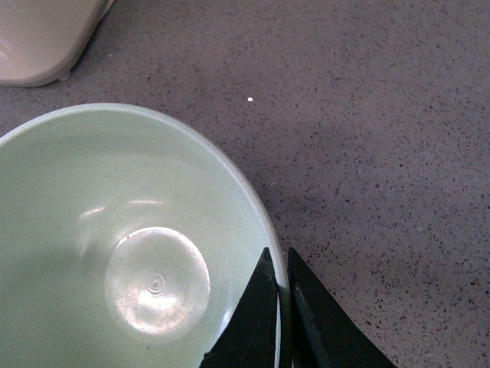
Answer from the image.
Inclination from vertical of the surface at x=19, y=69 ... 5 deg
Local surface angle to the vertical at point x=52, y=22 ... 1 deg
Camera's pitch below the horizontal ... 69 deg
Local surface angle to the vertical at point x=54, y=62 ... 4 deg
